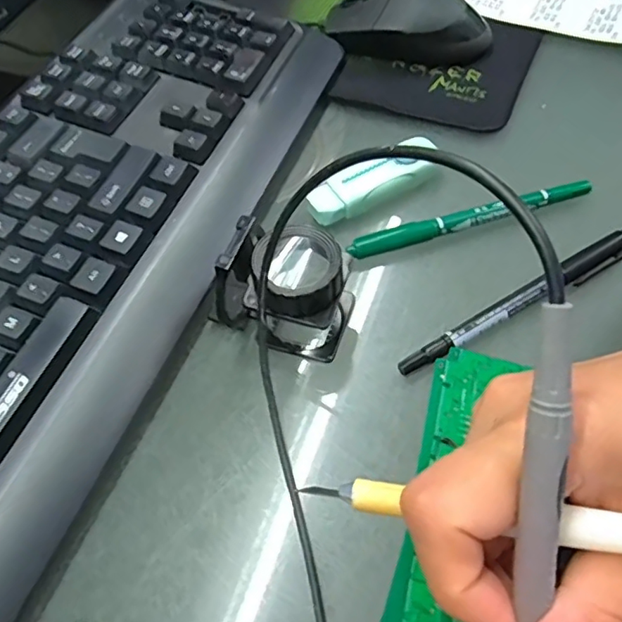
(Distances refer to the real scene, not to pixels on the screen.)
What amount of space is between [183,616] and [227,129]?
24.7 cm

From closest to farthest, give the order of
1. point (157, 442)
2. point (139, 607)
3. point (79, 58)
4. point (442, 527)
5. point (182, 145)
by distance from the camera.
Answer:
point (442, 527) → point (139, 607) → point (157, 442) → point (182, 145) → point (79, 58)

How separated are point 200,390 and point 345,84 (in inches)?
9.22

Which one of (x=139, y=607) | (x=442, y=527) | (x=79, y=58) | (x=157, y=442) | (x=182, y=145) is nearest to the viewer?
(x=442, y=527)

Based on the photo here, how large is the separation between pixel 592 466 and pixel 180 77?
0.311 meters

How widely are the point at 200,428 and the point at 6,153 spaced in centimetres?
18.4

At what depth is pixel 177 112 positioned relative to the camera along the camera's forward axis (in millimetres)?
318

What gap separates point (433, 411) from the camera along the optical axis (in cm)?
22.3

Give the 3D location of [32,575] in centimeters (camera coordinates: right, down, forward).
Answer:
(-10.7, 10.2, 21.9)

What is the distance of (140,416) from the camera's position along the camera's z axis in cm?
25.5

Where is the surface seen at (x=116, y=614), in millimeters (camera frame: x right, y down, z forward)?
(-74, 116, 215)

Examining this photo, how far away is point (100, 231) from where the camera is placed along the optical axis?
277mm

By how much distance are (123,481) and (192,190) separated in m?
0.153

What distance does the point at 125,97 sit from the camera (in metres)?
0.325

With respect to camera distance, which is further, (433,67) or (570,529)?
(433,67)

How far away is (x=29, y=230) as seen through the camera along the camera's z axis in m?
0.277

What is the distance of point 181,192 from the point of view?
295 mm

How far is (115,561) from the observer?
8.92 inches

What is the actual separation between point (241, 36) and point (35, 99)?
0.130 metres

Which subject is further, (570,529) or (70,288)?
(70,288)

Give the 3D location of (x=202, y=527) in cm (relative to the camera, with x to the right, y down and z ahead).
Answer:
(-4.4, 8.9, 22.9)

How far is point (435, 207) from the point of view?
1.024ft

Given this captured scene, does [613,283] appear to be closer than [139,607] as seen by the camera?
No
